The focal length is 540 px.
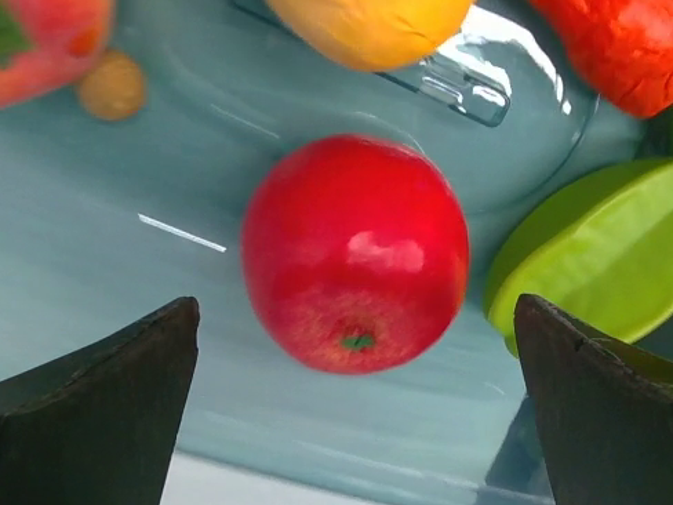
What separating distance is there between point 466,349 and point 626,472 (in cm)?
15.8

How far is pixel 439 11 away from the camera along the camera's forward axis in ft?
0.429

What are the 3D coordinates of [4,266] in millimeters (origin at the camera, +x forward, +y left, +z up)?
(219, 132, -6)

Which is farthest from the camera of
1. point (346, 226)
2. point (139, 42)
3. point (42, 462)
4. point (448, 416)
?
point (448, 416)

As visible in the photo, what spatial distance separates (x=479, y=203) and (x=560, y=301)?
0.051 m

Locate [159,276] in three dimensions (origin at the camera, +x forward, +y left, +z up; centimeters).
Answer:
(22.3, 7.2, -0.9)

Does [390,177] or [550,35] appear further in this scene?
[550,35]

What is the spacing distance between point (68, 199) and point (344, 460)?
175 millimetres

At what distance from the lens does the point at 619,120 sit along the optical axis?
0.677 ft

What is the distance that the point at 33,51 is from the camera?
0.464 ft

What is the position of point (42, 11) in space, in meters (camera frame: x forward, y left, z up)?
(0.135, 0.073, 0.060)

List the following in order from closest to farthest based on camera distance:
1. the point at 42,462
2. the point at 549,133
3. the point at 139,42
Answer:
the point at 42,462 → the point at 139,42 → the point at 549,133

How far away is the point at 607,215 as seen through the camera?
7.27 inches

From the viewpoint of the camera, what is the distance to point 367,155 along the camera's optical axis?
164mm

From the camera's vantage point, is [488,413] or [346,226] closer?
[346,226]

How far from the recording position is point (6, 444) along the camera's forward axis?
0.071 m

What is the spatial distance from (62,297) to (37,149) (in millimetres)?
62

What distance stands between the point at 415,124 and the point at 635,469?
0.145 metres

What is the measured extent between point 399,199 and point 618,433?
0.086m

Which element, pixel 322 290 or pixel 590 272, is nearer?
pixel 322 290

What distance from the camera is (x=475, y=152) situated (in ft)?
0.681

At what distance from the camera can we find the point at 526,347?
0.139m

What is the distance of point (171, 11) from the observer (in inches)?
7.16
